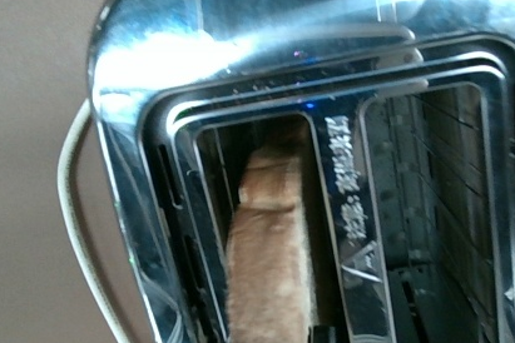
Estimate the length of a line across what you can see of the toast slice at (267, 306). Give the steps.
True size ≈ 2.3 cm
Endpoints: (227, 306), (311, 306)
Apparent size = 311 - 227 = 84 px
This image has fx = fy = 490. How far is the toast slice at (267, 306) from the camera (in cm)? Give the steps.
Distance from the camera = focal length * true size / apparent size = 490 * 2.3 / 84 = 13.4 cm
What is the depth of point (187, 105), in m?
0.144
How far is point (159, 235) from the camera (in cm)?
15.6
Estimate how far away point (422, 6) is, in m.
0.134
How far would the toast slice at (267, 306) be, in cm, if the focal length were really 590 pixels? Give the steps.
Distance from the camera = focal length * true size / apparent size = 590 * 2.3 / 84 = 16.2 cm
